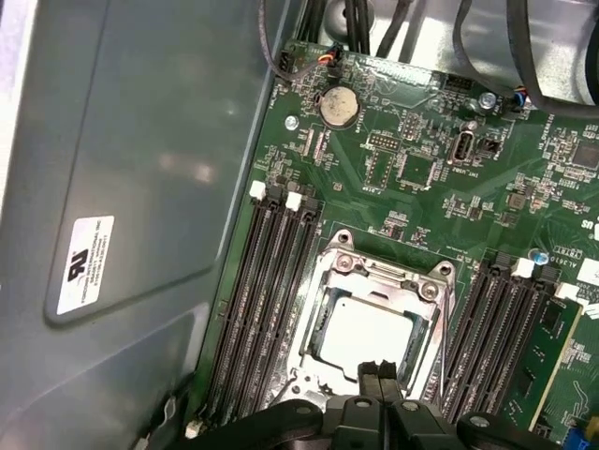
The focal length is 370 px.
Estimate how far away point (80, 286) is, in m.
0.113
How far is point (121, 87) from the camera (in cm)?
10.4
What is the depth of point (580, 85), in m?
0.184
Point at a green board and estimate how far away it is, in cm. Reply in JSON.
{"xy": [416, 208], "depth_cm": 19.4}
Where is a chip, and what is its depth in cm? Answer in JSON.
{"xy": [585, 157], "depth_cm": 17.5}
